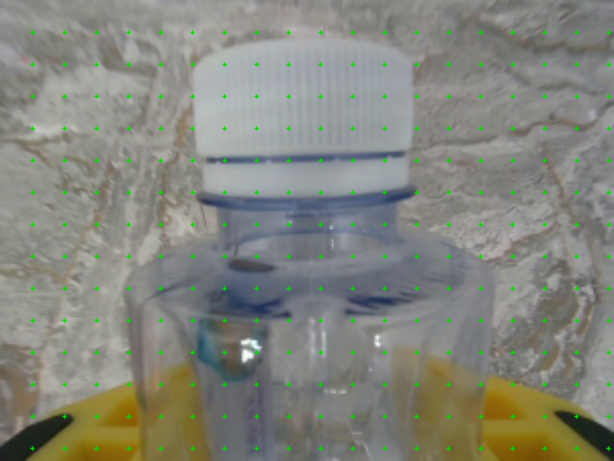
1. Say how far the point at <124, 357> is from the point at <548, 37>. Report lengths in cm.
~25.1 cm
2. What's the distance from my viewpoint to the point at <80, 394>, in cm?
~15.3 cm
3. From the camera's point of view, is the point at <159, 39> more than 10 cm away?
yes
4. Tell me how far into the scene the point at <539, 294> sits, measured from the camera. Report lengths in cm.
~17.2 cm
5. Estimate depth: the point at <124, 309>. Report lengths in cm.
~15.7 cm
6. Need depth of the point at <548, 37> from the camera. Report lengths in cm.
~18.7 cm
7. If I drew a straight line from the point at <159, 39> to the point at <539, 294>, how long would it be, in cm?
~21.2 cm
